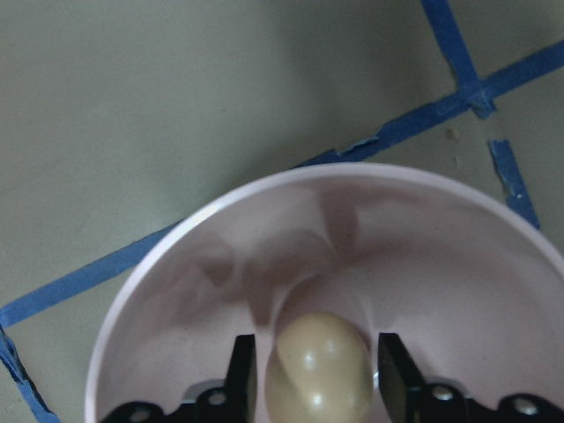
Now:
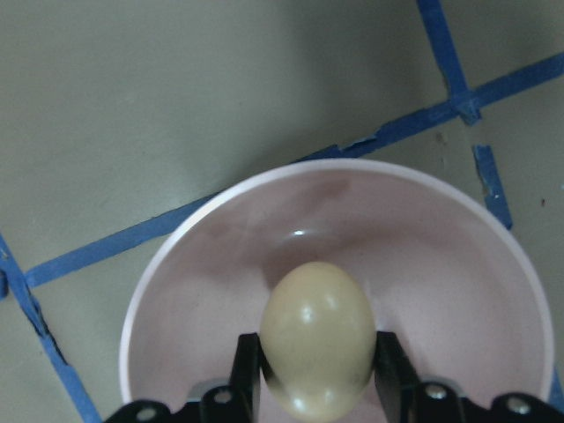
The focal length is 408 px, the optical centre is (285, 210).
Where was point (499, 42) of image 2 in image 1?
[509, 24]
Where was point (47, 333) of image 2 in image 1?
[24, 377]
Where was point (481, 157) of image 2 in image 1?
[499, 153]
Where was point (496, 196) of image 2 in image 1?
[519, 195]
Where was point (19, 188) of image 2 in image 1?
out of view
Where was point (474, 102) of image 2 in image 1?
[486, 92]
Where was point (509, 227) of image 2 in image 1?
[536, 231]
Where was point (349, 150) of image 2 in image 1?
[348, 154]
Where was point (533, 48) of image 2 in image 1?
[549, 27]
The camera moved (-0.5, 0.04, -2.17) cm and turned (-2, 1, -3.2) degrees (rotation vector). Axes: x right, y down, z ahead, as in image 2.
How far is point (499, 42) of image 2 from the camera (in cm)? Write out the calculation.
Same point in image 1: (509, 24)
Lens distortion: small
Without the rotation = (509, 24) rotated by (2, -1, 3.2) degrees = (514, 21)
Disparity in y = 21 - 42 = -21 px
Pixels from centre = 21 - 210 = -189 px
Depth = (focal length * move down - pixels from centre * move ahead) / disparity = (408 * 0.04 - (-189) * (-2.17)) / (-21) = (16.32 - 410.13) / (-21) = -393.81 / (-21) = 18.8 cm
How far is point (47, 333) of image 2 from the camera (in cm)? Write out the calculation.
Same point in image 1: (24, 377)
Lens distortion: small
Without the rotation = (24, 377) rotated by (2, -1, 3.2) degrees = (9, 348)
Disparity in x = 9 - 47 = -38 px
Pixels from centre = 9 - 285 = -276 px
Depth = (focal length * move right - pixels from centre * move ahead) / disparity = (408 * (-0.5) - (-276) * (-2.17)) / (-38) = (-204 - 598.92) / (-38) = -802.92 / (-38) = 21.1 cm
